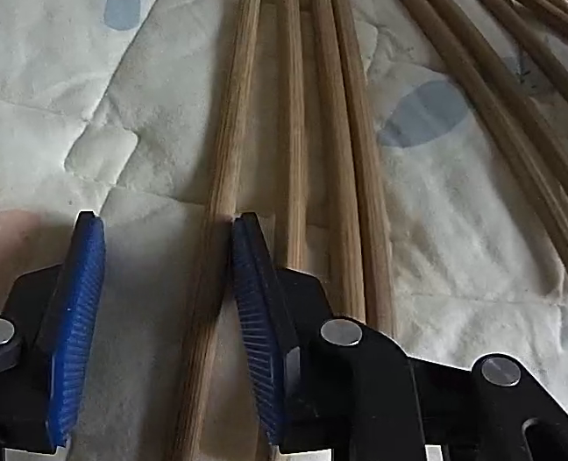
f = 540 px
<question>Which one's nearer, the surface at (1, 191) or the surface at (362, 148)?</question>
<answer>surface at (1, 191)</answer>
<question>I want to know how far the surface at (283, 280) is from the camera. Report lengths in centimetres. Round it. Number only.</question>
<answer>10</answer>
<question>Report the depth value at the surface at (104, 335). Report lengths in centimetres. Round it. Number only.</question>
<answer>12</answer>
